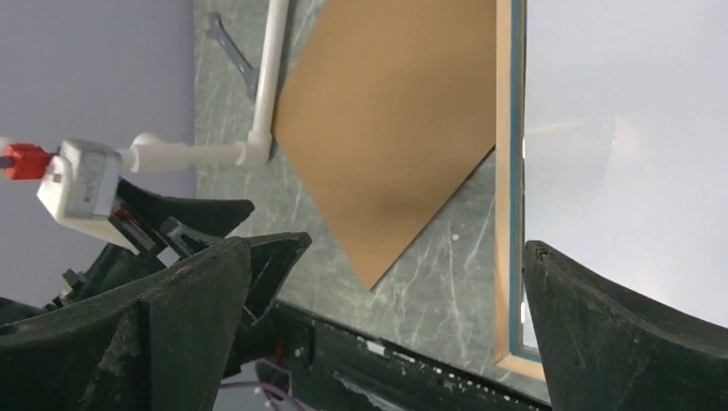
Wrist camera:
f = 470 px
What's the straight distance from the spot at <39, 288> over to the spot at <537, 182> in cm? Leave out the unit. 77.1
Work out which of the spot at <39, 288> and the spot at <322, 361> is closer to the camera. spot at <322, 361>
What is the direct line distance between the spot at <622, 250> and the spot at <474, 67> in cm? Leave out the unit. 21.3
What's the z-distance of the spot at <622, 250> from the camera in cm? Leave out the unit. 35.1
